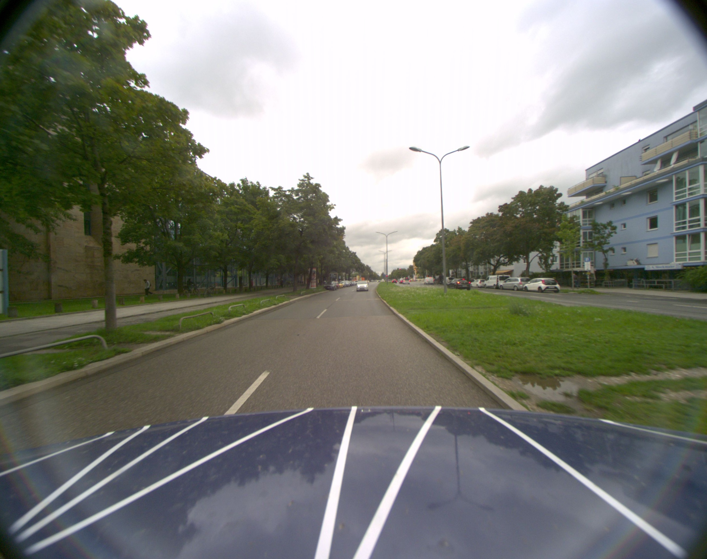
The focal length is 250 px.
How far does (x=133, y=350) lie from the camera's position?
6102 mm

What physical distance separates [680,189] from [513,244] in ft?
54.1

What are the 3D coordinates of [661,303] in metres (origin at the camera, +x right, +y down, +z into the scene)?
(17.77, 1.20, 14.39)

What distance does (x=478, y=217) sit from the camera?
40.8 meters

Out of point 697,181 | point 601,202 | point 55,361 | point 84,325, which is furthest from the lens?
point 601,202

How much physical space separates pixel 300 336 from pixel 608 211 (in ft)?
136

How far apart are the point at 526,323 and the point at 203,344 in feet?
30.4

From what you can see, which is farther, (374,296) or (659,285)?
(659,285)

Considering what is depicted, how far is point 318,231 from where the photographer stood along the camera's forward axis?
25876 millimetres

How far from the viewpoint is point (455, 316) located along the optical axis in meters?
9.02

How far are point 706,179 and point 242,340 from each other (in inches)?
1499

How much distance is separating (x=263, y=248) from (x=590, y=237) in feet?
137

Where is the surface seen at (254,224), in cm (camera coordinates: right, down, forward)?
(-999, -576, 2472)

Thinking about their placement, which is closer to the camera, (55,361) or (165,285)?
(55,361)

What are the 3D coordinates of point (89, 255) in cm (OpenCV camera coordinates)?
(-2551, -262, 2391)

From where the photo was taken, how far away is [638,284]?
2453 centimetres

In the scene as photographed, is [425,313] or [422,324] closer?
[422,324]

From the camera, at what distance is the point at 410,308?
12.0 meters

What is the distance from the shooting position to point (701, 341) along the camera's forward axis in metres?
5.22

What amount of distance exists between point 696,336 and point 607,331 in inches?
61.3

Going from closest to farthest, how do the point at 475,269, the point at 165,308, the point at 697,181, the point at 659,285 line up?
the point at 165,308, the point at 697,181, the point at 659,285, the point at 475,269

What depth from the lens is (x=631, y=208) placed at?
27.6m

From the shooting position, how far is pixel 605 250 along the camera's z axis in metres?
27.0
